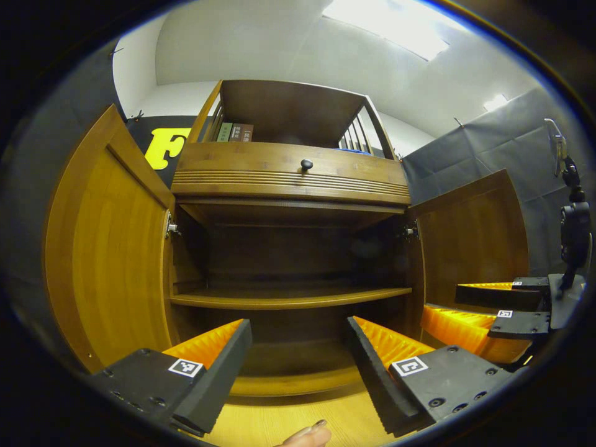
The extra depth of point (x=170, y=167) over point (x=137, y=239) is 57 cm.
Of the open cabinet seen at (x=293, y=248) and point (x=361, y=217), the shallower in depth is point (x=361, y=217).
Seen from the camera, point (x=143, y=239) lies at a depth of 22 cm.
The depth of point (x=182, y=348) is 8 cm.
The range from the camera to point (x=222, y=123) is 67 cm.
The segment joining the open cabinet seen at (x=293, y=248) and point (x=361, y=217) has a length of 27 cm.
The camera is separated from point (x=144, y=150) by 73 cm.
